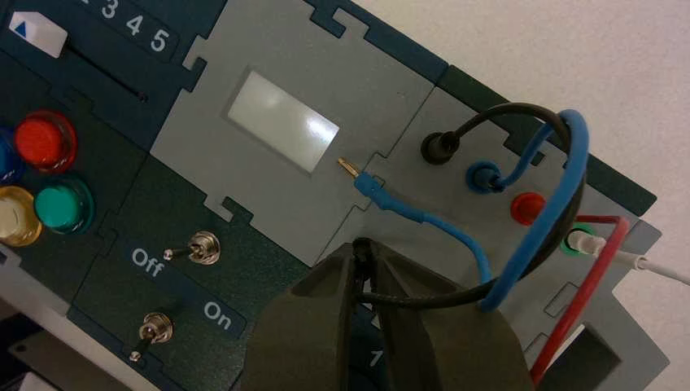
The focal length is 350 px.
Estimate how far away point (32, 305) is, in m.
0.305
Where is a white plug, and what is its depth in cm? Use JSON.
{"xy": [579, 241], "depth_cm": 13.7}
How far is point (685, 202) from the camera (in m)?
0.218
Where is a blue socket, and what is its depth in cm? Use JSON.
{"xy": [484, 175], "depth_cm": 14.6}
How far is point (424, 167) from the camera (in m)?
0.152
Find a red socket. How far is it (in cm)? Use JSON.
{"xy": [529, 208], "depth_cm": 14.4}
